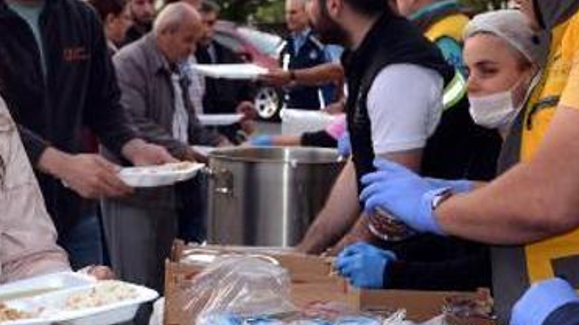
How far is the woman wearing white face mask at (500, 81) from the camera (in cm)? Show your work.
Edge pixels: (497, 9), (505, 137)
Actual size: about 34.9 cm
Size in the image = sqrt((505 - 497)^2 + (137 - 9)^2) = 128 px
Focal length: about 1120 px
Distance from the camera = focal length * actual size / size in the image = 1120 * 34.9 / 128 = 305.4 cm
